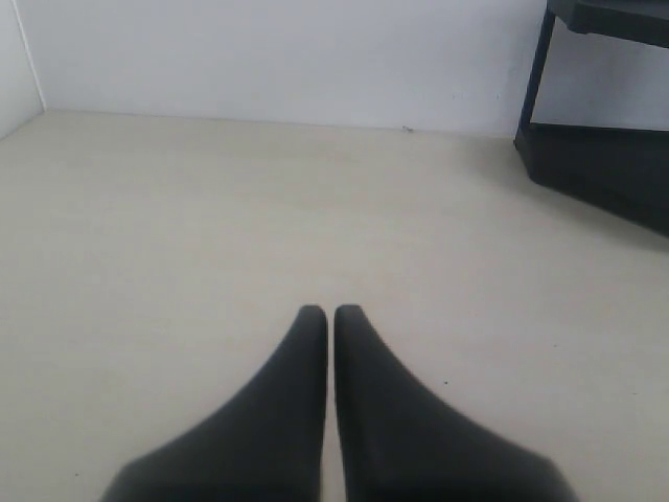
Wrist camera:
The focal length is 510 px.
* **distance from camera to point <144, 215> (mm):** 500
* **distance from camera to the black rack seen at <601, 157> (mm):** 582
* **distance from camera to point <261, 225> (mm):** 491
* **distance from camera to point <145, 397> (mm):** 326
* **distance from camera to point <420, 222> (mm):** 500
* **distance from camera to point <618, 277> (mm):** 427
